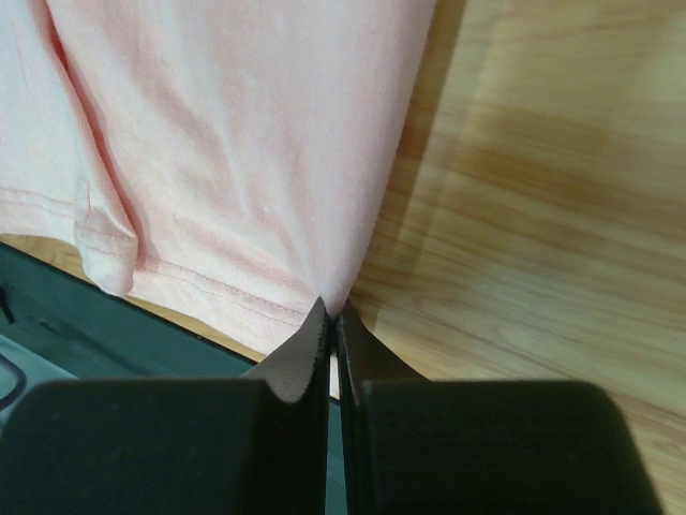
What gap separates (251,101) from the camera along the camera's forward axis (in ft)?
0.392

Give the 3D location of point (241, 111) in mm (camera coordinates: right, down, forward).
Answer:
(-29, -43, 123)

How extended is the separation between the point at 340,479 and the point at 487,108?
0.199m

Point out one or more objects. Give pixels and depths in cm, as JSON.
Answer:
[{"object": "cloth", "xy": [236, 140], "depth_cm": 12.9}]

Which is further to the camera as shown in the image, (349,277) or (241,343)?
(241,343)

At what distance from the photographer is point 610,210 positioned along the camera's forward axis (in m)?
0.093

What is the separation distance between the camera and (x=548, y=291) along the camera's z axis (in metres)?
0.111

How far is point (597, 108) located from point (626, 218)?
0.026 m

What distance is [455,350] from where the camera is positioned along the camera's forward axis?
13.8 centimetres

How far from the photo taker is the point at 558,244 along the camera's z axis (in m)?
0.103

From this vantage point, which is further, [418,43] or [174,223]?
[174,223]

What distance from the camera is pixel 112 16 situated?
12.6 centimetres

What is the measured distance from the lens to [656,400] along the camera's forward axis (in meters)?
0.115

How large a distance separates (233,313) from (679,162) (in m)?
0.157

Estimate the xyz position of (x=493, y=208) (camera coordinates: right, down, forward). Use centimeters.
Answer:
(4.0, -1.2, 10.5)

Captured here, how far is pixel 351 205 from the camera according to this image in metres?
0.121

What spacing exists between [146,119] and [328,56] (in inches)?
2.99

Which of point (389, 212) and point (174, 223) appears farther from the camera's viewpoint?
point (174, 223)
